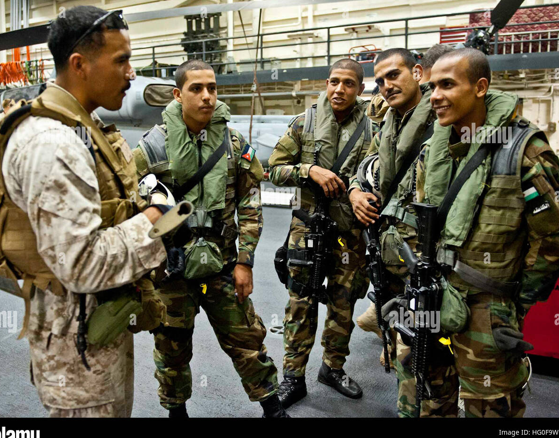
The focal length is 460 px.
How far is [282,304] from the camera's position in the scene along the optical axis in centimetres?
421

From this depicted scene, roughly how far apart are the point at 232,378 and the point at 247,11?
12167mm

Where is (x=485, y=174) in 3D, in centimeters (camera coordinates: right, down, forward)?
(77, -17, 174)

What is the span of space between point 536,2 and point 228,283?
1001cm

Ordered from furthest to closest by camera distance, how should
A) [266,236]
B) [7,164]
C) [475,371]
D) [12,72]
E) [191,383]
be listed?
[12,72] > [266,236] > [191,383] > [475,371] > [7,164]

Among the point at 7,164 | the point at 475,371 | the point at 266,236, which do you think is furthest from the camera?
the point at 266,236

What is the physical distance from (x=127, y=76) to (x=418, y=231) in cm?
133

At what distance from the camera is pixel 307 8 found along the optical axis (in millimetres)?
11963

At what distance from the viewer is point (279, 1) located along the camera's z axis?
446cm

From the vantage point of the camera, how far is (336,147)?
2.87 meters

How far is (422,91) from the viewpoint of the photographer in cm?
257

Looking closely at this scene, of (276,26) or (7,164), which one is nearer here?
(7,164)

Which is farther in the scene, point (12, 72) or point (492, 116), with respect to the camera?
point (12, 72)

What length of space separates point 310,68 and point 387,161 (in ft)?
24.8

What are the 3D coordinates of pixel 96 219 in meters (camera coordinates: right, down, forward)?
(-0.50, 0.00, 1.26)

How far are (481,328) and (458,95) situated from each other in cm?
90

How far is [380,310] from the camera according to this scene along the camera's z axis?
2646mm

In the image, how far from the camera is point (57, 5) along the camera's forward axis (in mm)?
15856

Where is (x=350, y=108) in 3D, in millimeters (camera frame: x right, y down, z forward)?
(441, -687, 2882)

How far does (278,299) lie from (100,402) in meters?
2.96

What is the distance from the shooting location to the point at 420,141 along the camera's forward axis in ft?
7.90

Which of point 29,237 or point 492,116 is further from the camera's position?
point 492,116

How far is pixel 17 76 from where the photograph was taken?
1253 centimetres
